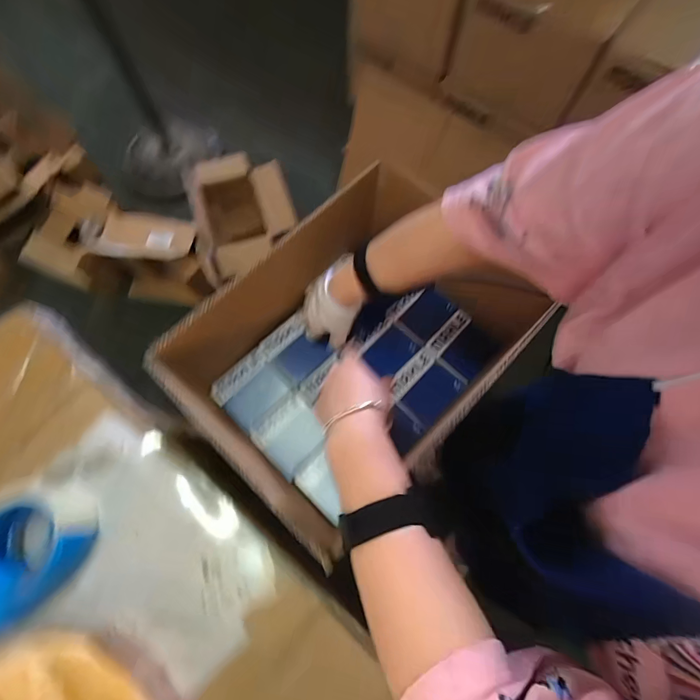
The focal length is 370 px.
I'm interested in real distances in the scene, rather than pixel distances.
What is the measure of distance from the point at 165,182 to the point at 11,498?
1.397 meters

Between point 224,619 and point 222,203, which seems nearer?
point 224,619

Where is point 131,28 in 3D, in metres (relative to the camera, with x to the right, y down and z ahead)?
(-0.635, -0.933, 1.079)

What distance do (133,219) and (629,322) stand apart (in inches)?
52.37

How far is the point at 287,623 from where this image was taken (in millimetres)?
401

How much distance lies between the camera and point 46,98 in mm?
1210

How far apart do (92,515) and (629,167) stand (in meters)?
0.584

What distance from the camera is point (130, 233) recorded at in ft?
3.832

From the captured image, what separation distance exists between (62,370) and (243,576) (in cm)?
34.2

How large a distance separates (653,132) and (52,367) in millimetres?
618

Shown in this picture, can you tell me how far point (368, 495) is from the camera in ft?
0.868

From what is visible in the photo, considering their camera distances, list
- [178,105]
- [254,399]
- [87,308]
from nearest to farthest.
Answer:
[254,399], [178,105], [87,308]

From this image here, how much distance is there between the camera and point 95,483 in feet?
1.459

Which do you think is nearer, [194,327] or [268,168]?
[194,327]

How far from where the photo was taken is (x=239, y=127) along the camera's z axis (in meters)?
1.456

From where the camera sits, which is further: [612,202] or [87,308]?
[87,308]

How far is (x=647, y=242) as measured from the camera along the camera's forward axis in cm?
22.3

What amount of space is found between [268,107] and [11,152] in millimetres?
847

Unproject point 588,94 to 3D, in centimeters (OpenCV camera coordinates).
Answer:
(49.3, -52.8, 76.9)

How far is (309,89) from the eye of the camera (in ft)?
4.076

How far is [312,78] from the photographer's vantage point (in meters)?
1.181

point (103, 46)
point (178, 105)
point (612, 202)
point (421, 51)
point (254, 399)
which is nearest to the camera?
point (612, 202)

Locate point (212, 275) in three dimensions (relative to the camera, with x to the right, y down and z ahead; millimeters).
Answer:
(-447, -243, 1208)
